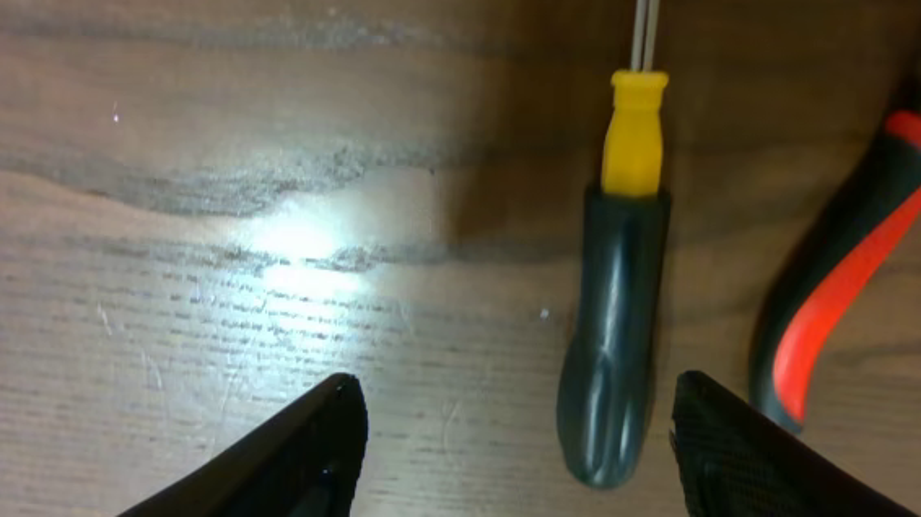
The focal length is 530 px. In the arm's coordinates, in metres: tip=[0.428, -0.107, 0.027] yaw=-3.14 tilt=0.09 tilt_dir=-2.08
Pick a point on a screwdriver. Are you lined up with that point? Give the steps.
Screwdriver: pixel (620, 322)
Going straight down, the gripper lands at: (503, 311)
Gap right in the picture ≈ 0.025 m
Gap up in the picture ≈ 0.006 m, after correcting for the viewing angle (in raw pixels, the point is below the landing spot)
Picture right, in the arm's axes = (cos(yaw), sin(yaw)) = (cos(-3.14), sin(-3.14)) = (-1.000, -0.002)
Picture up, in the arm's axes = (-sin(yaw), cos(yaw)) = (0.002, -1.000)
Move = gap right × picture right + gap up × picture up = 0.025 × (-1.000, -0.002) + 0.006 × (0.002, -1.000) = (-0.025, -0.006) m
Goal = tip + move = (0.428, -0.107) + (-0.025, -0.006) = (0.403, -0.113) m
Length of the move = √((-0.025)² + (-0.006)²) = 0.026 m
Lined up (within 0.02 m)? 0.026 ≥ 0.02, so no
